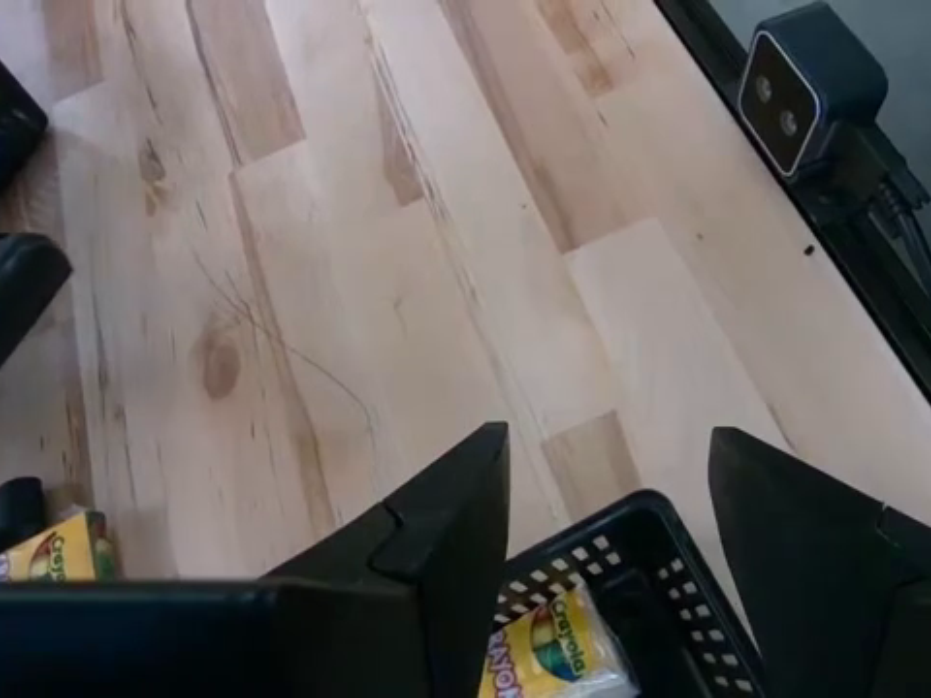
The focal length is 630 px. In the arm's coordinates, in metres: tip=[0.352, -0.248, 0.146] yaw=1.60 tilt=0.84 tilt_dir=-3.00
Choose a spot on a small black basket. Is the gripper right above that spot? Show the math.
Small black basket: pixel (635, 534)
Going straight down, the gripper lands at: (624, 563)
Gap right in the picture ~ 0.003 m
Gap up in the picture ~ 0.006 m
Picture right, in the arm's axes = (cos(yaw), sin(yaw)) = (cos(1.60), sin(1.60)) = (-0.029, 1.000)
Picture up, in the arm's axes = (-sin(yaw), cos(yaw)) = (-1.000, -0.029)
Move = gap right * picture right + gap up * picture up = 0.003 * (-0.029, 1.000) + 0.006 * (-1.000, -0.029) = (-0.006, 0.003) m
New position = tip + move = (0.352, -0.248) + (-0.006, 0.003) = (0.346, -0.245) m
Length of the move = sqrt((-0.006)**2 + 0.003**2) = 0.007 m
Lined up (within 0.02 m)? 0.007 < 0.02, so yes
